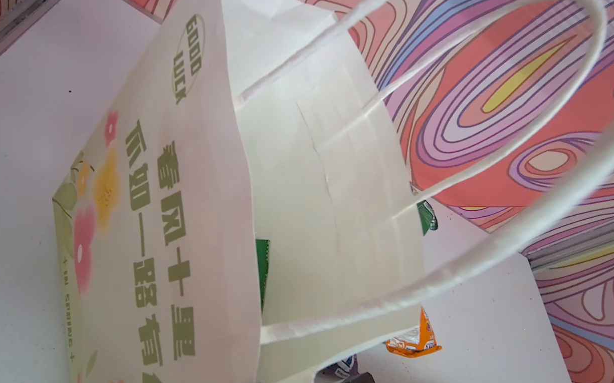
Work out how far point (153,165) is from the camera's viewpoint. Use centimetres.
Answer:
13.7
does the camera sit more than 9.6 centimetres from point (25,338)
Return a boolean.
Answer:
true
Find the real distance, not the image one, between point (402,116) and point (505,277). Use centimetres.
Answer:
41.2
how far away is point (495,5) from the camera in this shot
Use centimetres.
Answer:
59.7
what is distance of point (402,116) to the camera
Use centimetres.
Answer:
72.8
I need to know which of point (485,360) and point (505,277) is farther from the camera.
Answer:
point (505,277)
